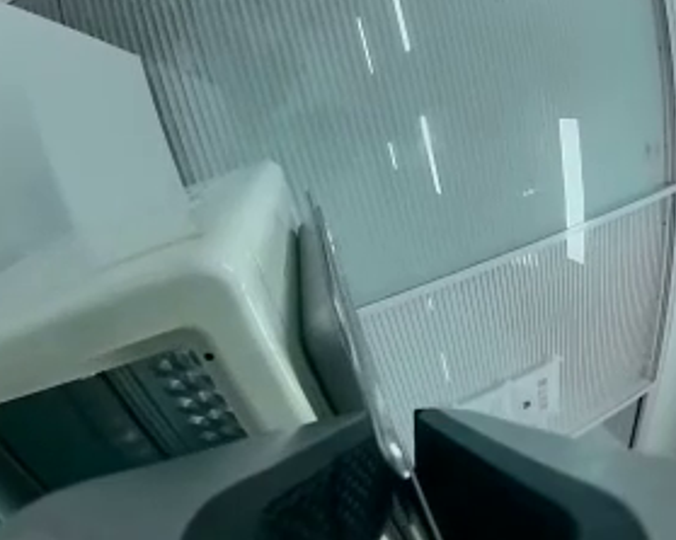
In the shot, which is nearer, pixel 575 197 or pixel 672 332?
pixel 575 197

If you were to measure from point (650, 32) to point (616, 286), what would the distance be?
95.4 centimetres

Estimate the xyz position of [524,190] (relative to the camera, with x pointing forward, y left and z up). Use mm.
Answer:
(966, -545, 230)

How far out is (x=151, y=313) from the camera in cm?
10.4

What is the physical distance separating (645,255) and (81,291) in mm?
1648

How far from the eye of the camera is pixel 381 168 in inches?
35.18

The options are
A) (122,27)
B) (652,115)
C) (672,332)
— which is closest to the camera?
(122,27)

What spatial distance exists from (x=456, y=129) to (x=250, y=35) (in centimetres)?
56.2

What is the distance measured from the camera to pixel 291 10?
72.6cm

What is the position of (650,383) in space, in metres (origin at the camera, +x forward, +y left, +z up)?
(1.450, -1.561, -0.637)

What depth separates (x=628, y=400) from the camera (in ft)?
4.792

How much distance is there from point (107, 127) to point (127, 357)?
1.935 ft

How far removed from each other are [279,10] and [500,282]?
977mm

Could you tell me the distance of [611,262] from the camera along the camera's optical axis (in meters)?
1.120

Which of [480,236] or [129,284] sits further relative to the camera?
[480,236]

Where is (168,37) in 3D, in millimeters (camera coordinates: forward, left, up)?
(722, 407, 517)

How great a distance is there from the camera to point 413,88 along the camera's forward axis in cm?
82.3

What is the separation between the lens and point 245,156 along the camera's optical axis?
2.779 feet

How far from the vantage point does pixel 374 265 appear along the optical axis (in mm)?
995

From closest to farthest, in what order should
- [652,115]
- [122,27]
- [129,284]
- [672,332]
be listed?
[129,284], [122,27], [652,115], [672,332]

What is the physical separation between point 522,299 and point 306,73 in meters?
0.945

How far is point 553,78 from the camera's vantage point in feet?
2.762

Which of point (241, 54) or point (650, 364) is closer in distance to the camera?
point (241, 54)
